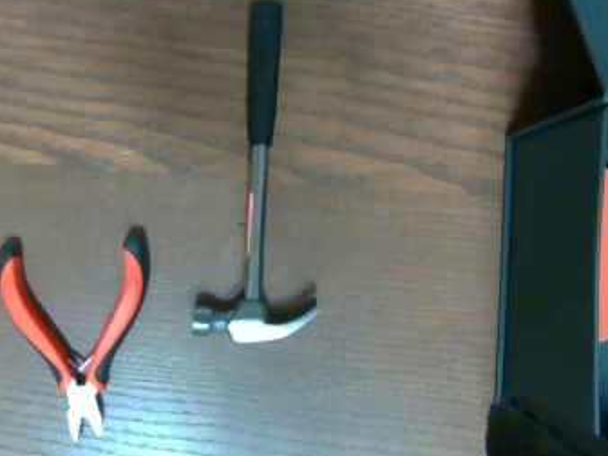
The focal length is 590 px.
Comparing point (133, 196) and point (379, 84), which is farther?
point (379, 84)

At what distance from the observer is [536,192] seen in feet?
1.00

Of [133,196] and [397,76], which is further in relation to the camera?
[397,76]

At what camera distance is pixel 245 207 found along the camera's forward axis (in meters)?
0.32

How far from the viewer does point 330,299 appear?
0.32m

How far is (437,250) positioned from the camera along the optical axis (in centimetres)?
33.2

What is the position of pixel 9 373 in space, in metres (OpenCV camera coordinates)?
(-0.155, 0.078, 0.291)

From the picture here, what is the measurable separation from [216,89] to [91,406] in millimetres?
181

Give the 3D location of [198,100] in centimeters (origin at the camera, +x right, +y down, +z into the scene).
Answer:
(-5.8, -6.9, 31.4)

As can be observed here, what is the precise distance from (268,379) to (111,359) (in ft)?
0.28

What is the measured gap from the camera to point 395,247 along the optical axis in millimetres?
329

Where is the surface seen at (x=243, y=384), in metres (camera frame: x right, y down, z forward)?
(-0.033, 0.083, 0.312)

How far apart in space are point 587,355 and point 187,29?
24.6cm

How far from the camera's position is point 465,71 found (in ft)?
1.11

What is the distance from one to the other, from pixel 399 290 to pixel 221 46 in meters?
0.16

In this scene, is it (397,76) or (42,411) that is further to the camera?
(397,76)

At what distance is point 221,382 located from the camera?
31.0 cm

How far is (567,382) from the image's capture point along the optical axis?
27.9 centimetres

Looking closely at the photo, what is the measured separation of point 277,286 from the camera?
1.041 feet

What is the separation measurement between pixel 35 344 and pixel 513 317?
0.808 ft

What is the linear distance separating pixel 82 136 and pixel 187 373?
0.456 ft
